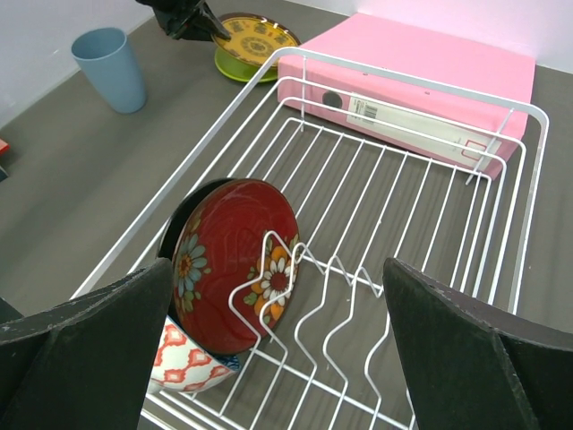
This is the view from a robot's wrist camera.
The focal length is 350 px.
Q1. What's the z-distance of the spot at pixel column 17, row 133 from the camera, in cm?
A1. The spot at pixel column 17, row 133 sits about 54.4 centimetres away.

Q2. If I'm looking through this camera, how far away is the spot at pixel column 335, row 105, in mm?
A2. 481 millimetres from the camera.

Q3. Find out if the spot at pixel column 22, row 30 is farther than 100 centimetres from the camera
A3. no

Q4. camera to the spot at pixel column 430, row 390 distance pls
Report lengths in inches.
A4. Looks like 4.0 inches.

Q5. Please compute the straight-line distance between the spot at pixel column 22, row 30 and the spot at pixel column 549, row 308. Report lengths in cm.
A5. Somewhere around 86.2 centimetres.

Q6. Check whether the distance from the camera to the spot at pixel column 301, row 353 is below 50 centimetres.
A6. yes

